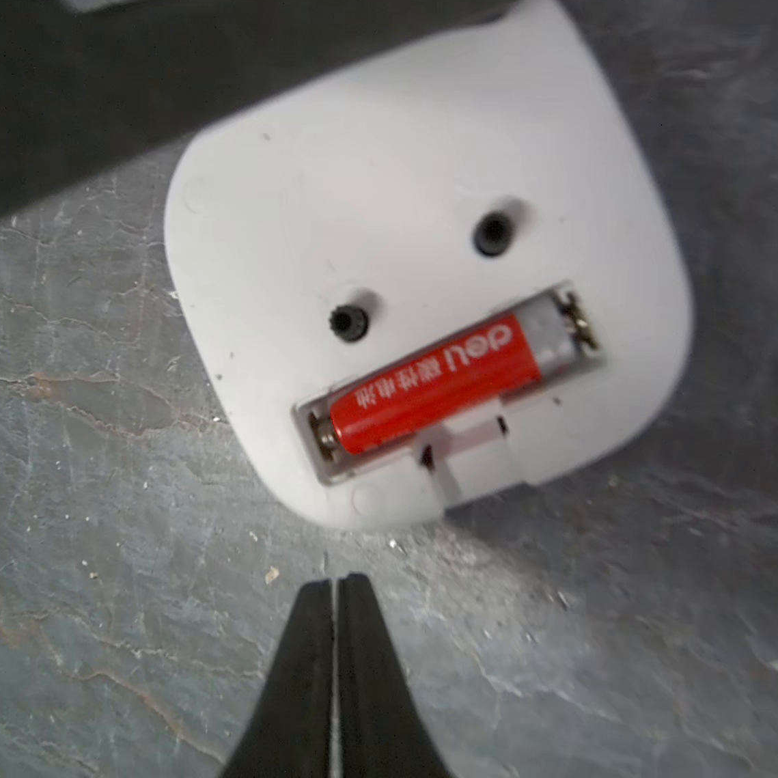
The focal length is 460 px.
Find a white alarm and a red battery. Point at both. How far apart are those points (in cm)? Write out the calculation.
White alarm: at (397, 243), depth ≈ 9.0 cm
Red battery: at (435, 383), depth ≈ 8.9 cm
Gap in the image plane ≈ 2.6 cm
Depth gap = 9.0 − 8.9 = 0.1 cm
Total distance = √(gap in the image plane² + depth gap²) = √(2.6² + 0.1²) = 2.6 cm
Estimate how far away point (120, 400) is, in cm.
15.9
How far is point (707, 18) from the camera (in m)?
0.101
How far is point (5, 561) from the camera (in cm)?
18.5
